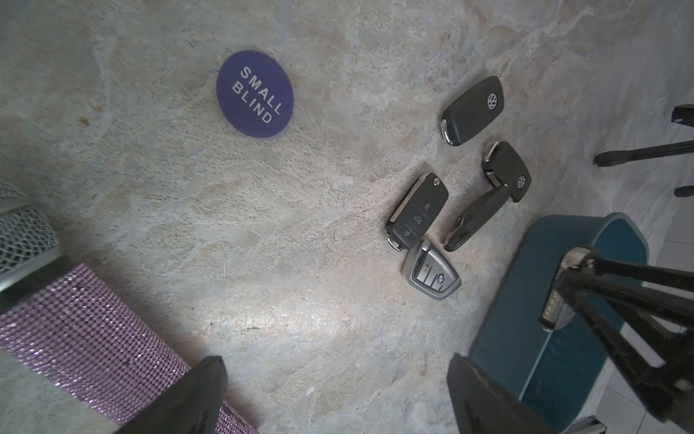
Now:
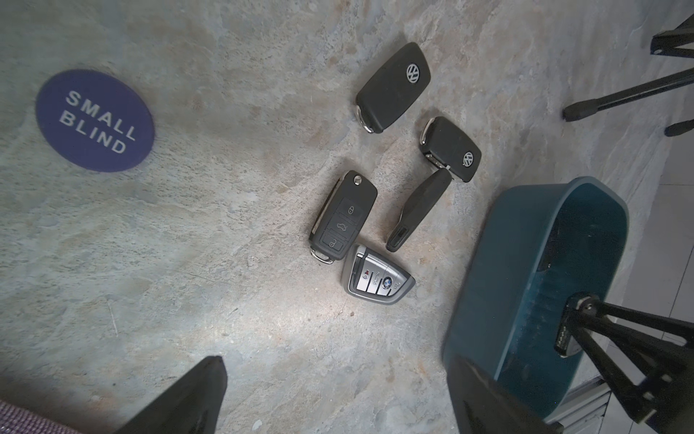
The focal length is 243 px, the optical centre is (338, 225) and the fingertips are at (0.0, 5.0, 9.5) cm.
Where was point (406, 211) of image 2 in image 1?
[469, 216]
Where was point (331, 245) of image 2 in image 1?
[406, 234]
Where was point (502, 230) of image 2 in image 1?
[540, 250]
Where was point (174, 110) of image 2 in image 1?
[309, 96]
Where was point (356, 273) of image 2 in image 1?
[418, 265]
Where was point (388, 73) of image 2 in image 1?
[474, 97]
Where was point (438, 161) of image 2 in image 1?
[497, 179]
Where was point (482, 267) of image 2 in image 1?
[514, 282]
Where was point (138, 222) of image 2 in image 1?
[263, 183]
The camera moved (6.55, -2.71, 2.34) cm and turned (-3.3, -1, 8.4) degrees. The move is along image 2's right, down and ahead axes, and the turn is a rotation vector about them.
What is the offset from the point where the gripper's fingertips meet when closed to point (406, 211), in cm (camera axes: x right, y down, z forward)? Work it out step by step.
Match in image 1: (469, 216)
Lens distortion: small
Without the rotation = (469, 216) rotated by (3.3, 1, -8.4) degrees = (472, 182)
Parallax in x = 472 - 406 = 66 px
Pixels from centre = 472 - 338 = 134 px
Depth = (focal length * move right - pixels from centre * move ahead) / parallax = (243 * 6.55 - 134 * 2.34) / 66 = (1591.65 - 313.56) / 66 = 1278.09 / 66 = 19.4 cm
Right of the camera = (x - centre x) * depth / focal length = (406 - 338) * 19.4 / 243 = 5.4 cm
Down from the camera = (y - centre y) * depth / focal length = (211 - 225) * 19.4 / 243 = -1.1 cm
From the fingertips = (right, down, depth) - fingertips = (5.4, -1.1, 19.4) - (0.0, 5.0, 9.5) = (5.4, -6.1, 9.9) cm
Would the fingertips close on that exact spot? no
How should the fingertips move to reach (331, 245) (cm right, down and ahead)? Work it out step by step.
Match in image 1: (406, 234)
Lens distortion: small
Without the rotation = (406, 234) rotated by (3.3, 1, -8.4) degrees = (410, 210)
Parallax in x = 410 - 331 = 79 px
Pixels from centre = 410 - 338 = 72 px
Depth = (focal length * move right - pixels from centre * move ahead) / parallax = (243 * 6.55 - 72 * 2.34) / 79 = (1591.65 - 168.48) / 79 = 1423.17 / 79 = 18.0 cm
Right of the camera ≈ -0.5 cm
Down from the camera ≈ 1.3 cm
From the fingertips = (right, down, depth) - fingertips = (-0.5, 1.3, 18.0) - (0.0, 5.0, 9.5) = (-0.5, -3.7, 8.5) cm
Would the fingertips close on that exact spot? no
